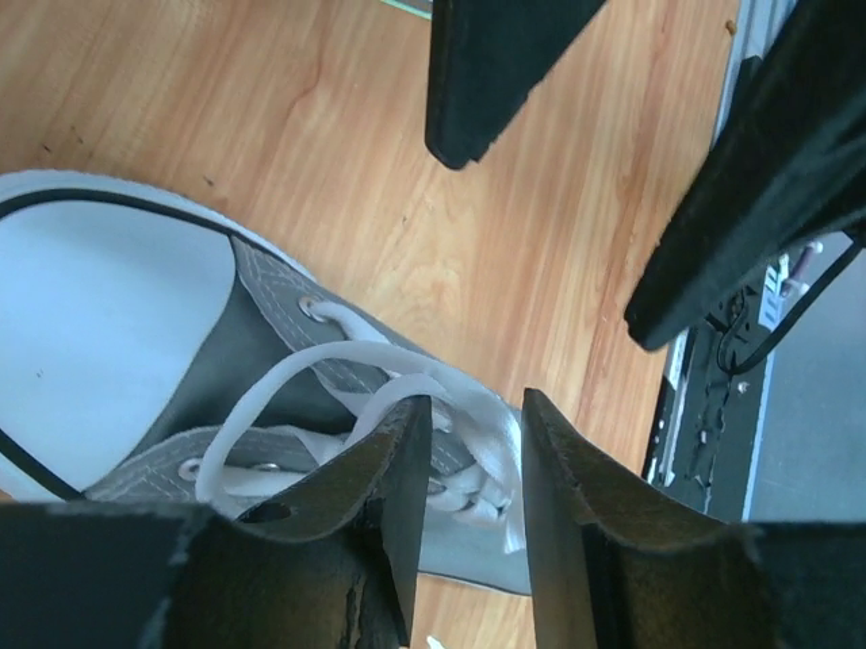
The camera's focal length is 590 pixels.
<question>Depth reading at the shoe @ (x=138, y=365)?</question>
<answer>~13.4 centimeters</answer>
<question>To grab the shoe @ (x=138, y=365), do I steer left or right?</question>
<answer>left</answer>
